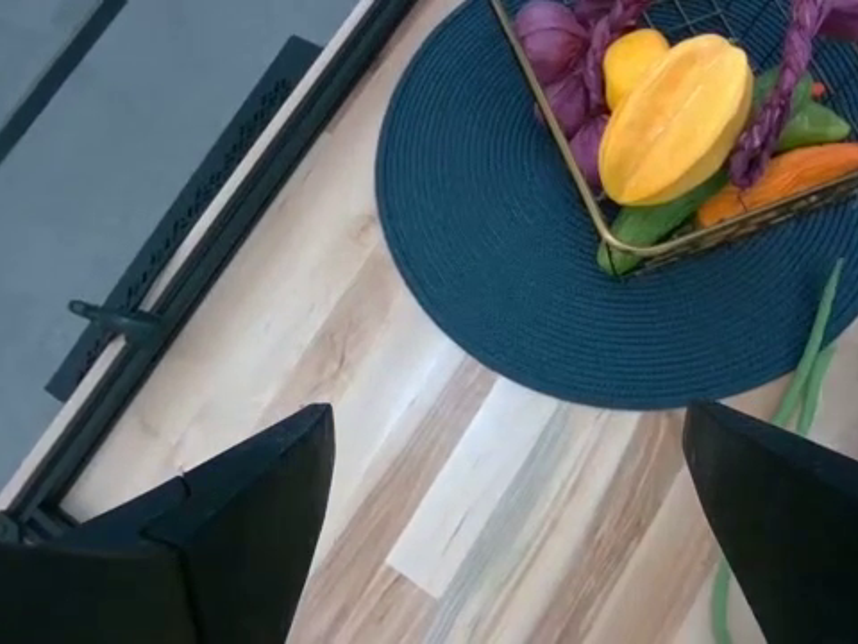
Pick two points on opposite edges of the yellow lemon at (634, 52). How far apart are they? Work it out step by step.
Actual span ≈ 4.2 cm
Endpoints: (606, 84), (654, 31)
Span in the image = sqrt((654 - 606)^2 + (84 - 31)^2) = 72 px
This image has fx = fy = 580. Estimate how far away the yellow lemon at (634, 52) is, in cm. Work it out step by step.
Depth = focal length * actual span / span in the image = 580 * 4.2 / 72 = 33.8 cm
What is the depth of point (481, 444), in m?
0.392
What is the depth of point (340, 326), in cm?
42.5
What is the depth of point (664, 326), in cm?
39.2
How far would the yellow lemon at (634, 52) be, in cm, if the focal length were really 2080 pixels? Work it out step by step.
Depth = focal length * actual span / span in the image = 2080 * 4.2 / 72 = 121.3 cm
